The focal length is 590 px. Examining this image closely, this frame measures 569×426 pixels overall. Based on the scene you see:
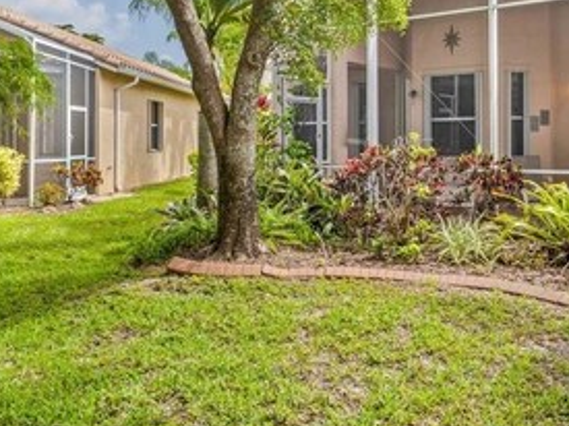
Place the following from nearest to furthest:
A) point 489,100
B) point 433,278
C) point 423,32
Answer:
point 433,278 < point 489,100 < point 423,32

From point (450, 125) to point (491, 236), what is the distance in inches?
149

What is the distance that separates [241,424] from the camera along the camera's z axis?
356 centimetres

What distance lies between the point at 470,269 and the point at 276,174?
371 centimetres

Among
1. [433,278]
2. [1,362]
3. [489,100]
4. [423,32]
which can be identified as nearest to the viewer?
[1,362]

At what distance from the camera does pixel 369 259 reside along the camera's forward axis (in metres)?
6.83

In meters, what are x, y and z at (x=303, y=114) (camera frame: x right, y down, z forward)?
(0.39, -1.84, 10.94)

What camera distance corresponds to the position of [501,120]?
9505 mm

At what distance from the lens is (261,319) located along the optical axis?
503 centimetres

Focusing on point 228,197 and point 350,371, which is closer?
point 350,371

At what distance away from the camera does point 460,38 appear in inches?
380

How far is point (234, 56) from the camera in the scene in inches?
382

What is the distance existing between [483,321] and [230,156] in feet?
10.4

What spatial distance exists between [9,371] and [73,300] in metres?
1.44

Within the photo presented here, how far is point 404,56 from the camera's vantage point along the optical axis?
10403 millimetres

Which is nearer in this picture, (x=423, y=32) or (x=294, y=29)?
(x=294, y=29)

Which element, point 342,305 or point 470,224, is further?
point 470,224

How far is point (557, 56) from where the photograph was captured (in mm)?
8865

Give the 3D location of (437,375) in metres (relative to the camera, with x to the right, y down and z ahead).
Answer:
(1.00, 1.02, 3.85)

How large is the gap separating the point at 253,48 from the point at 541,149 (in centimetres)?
541

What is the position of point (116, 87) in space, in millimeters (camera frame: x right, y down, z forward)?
(-4438, -3518, 17025)

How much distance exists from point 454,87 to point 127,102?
10.9m

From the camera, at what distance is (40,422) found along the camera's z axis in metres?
3.83
